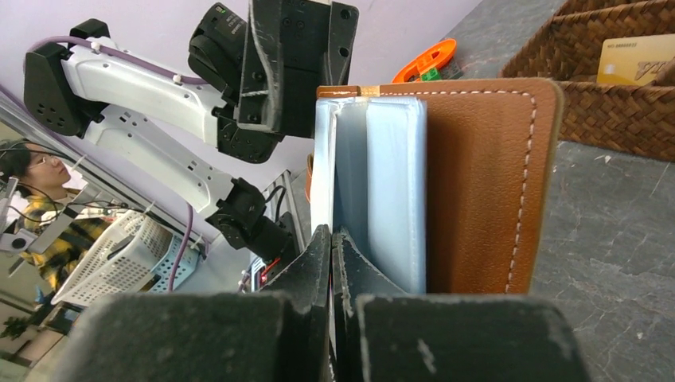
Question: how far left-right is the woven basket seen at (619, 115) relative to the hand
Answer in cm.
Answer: Right: 22.5 centimetres

